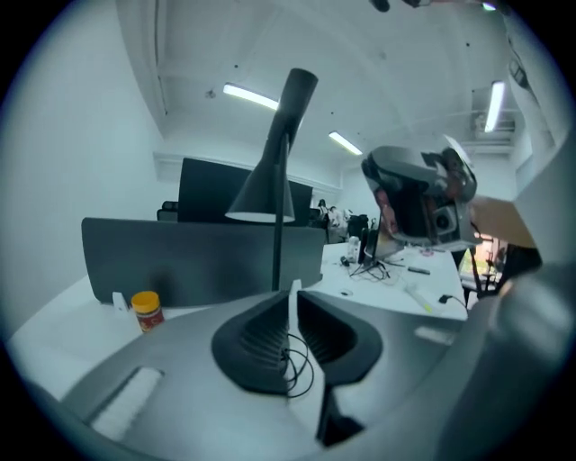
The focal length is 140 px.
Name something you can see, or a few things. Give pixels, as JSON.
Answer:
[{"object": "lamp", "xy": [262, 194]}]

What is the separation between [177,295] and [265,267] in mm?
281

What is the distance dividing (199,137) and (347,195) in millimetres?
4673

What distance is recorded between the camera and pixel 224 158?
113.85 inches

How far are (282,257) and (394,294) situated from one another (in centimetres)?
52.4

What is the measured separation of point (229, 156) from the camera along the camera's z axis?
2949mm

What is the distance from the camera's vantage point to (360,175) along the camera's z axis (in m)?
4.087

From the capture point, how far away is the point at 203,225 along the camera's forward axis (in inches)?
12.57

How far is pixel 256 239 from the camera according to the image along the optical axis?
1.326ft

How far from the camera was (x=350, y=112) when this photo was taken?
2383mm

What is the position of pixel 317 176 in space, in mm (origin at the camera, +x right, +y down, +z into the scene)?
(918, -1638, 4205)

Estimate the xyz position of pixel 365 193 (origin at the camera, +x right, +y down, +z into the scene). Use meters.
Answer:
(2.465, -1.096, 3.946)

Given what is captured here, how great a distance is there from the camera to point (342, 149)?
13.418 ft

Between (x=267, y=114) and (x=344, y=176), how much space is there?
3.225 m

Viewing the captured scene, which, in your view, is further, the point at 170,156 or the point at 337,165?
the point at 337,165

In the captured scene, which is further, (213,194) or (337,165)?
(337,165)

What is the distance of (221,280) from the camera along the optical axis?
0.363 m
